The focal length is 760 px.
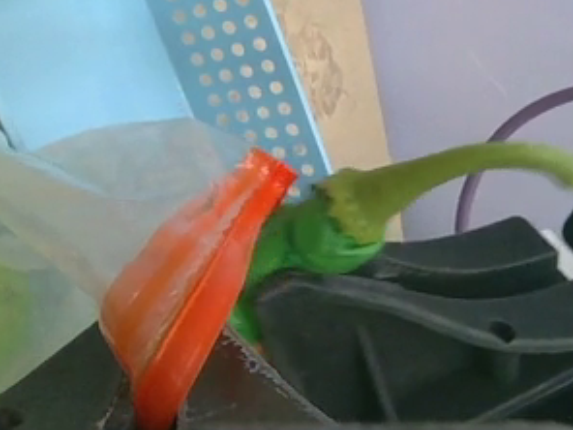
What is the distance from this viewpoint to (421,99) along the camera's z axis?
2.570 ft

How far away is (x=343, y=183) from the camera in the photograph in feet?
0.56

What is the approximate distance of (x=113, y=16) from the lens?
1.449 feet

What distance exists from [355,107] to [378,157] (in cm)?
6.2

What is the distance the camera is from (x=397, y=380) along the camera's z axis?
21.6 cm

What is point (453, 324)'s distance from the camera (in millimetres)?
210

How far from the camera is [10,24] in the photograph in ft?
1.23

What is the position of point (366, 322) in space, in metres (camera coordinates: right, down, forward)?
(0.020, 0.027, 0.199)

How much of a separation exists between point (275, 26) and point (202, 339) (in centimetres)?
37.4

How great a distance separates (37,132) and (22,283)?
182 millimetres

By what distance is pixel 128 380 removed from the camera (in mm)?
88

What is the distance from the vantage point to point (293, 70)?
0.46m

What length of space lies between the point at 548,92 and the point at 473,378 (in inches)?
22.04

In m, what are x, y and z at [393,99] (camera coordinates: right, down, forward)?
(0.111, -0.122, 0.797)

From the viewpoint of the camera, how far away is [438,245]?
0.24 m

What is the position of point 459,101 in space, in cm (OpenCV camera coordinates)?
(17.2, -11.4, 76.6)

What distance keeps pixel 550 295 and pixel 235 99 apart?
11.62 inches
